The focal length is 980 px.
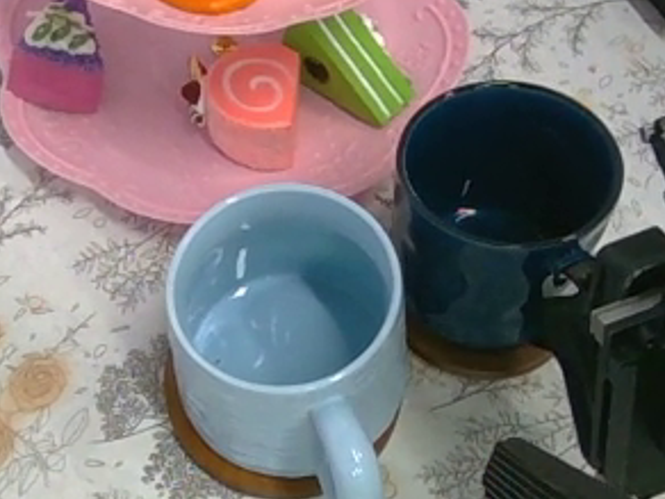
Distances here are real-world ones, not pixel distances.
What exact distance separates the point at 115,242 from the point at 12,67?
4.34 inches

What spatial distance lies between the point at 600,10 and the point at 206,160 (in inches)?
9.68

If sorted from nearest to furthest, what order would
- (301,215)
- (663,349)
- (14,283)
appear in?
(663,349)
(301,215)
(14,283)

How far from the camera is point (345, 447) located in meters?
0.351

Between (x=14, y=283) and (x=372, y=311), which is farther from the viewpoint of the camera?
(x=14, y=283)

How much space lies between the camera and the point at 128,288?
48.1cm

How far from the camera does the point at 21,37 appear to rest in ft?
1.773

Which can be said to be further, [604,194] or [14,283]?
[14,283]

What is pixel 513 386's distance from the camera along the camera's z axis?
46.3 cm

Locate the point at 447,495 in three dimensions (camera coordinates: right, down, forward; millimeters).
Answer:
(50, 108, 432)

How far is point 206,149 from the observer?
522 mm

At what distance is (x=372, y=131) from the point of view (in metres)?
0.529

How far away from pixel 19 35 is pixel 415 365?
286 millimetres

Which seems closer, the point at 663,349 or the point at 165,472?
the point at 663,349

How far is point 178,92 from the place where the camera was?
0.543 m

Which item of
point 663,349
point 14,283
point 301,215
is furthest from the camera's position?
point 14,283

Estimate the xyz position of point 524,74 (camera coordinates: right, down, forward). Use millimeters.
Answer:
(103, -95, 563)

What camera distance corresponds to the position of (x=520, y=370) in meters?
0.464

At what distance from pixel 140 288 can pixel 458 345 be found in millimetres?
157

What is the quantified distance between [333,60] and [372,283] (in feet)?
0.511

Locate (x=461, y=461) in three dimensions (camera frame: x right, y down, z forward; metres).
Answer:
(0.056, 0.095, 0.441)

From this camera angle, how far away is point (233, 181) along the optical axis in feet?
1.671

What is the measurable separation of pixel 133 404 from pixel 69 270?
82 mm
